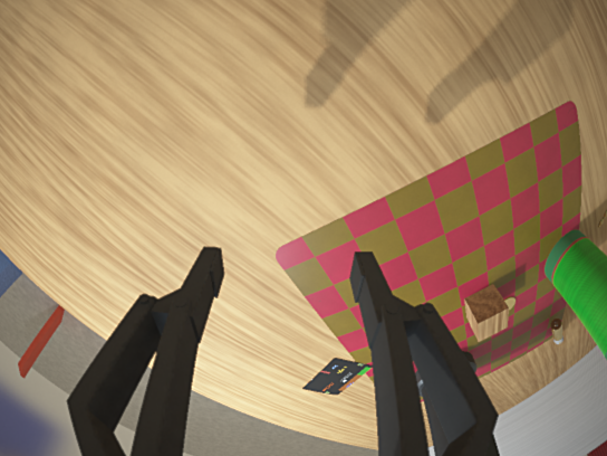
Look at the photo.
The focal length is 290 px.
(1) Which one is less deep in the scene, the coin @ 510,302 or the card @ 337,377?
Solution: The coin
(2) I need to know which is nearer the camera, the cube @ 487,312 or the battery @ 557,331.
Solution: The cube
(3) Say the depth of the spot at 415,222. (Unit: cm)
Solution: Approximately 20.7 cm
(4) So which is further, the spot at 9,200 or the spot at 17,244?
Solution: The spot at 17,244
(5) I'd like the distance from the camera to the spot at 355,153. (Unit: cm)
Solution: Approximately 18.1 cm
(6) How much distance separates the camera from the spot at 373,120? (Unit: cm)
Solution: Approximately 16.9 cm
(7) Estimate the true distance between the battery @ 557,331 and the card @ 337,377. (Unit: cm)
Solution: Approximately 32.8 cm
